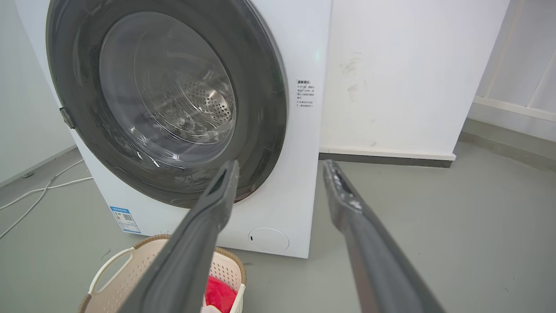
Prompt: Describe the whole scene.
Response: A white front-loading washing machine with a dark round door stands on a grey floor beside a white panel. A beige basket holding something red sits in front of it, and a pale cable lies on the floor to the left. Two dark gripper fingers reach in from the bottom of the view.

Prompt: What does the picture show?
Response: It shows a robot gripper in front of a white washing machine with a basket on the floor.

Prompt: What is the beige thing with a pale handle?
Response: It is a laundry basket.

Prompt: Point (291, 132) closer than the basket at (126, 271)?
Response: yep

